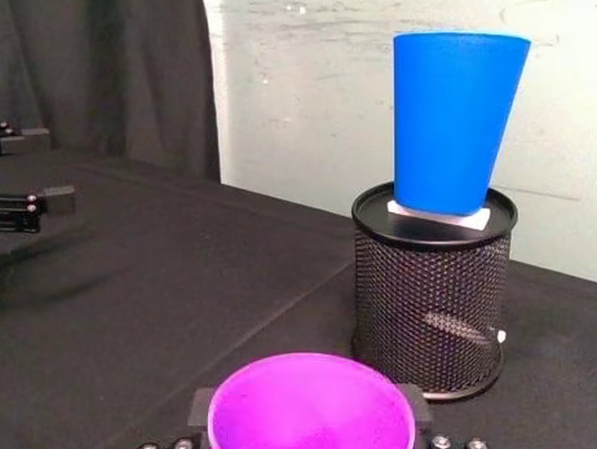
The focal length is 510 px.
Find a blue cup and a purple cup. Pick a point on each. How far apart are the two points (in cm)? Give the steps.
Blue cup: at (455, 78), depth ~ 22.3 cm
Purple cup: at (312, 430), depth ~ 16.6 cm
Offset in the image plane ~ 15.0 cm
Depth offset = 22.3 - 16.6 = 5.7 cm
Straight-line distance = sqrt(offset in the image plane**2 + depth offset**2) = sqrt(15.0**2 + 5.7**2) = 16.0 cm
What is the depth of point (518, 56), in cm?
22.3
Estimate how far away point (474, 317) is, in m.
0.255
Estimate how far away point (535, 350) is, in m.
0.311
